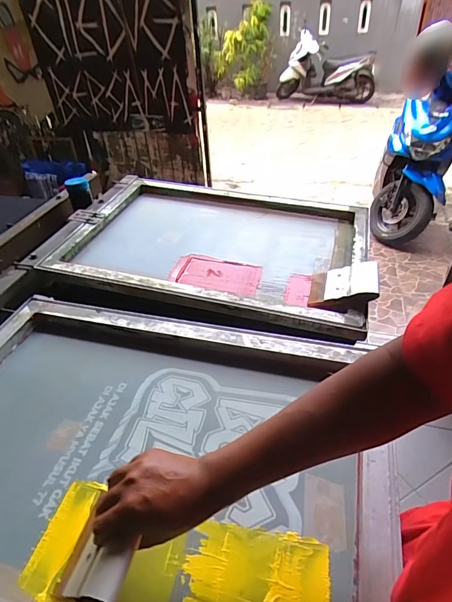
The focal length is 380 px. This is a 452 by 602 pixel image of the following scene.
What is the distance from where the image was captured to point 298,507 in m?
0.45

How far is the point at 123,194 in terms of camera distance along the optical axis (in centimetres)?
102.5

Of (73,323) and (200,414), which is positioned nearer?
(200,414)

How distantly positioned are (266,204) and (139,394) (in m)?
0.63

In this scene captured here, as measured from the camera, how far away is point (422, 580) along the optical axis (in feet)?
0.93

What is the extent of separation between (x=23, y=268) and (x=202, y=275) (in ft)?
1.25

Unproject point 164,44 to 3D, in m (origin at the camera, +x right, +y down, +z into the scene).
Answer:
(-0.362, -1.518, 2.257)

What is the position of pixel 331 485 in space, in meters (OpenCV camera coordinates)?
(0.130, 0.229, 0.472)

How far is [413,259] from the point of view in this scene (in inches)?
96.70

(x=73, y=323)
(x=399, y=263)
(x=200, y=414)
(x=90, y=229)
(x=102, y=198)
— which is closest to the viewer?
(x=200, y=414)

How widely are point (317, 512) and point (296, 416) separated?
0.505 feet

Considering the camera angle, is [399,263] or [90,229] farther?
[399,263]

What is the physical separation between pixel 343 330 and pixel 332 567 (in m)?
0.35

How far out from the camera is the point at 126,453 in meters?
0.52

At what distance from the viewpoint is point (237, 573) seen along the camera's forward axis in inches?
16.17

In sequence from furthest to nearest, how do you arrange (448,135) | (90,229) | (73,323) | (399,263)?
(399,263) → (448,135) → (90,229) → (73,323)

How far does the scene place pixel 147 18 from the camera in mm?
2241

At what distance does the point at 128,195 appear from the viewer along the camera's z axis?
3.355 feet

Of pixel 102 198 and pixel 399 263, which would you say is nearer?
pixel 102 198

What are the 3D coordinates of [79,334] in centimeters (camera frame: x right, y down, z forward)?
(-26.7, 6.1, 69.4)

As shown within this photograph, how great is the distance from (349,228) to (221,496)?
73.1 cm

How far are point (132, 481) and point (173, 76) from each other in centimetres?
263.0

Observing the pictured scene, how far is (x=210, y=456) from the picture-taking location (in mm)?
397
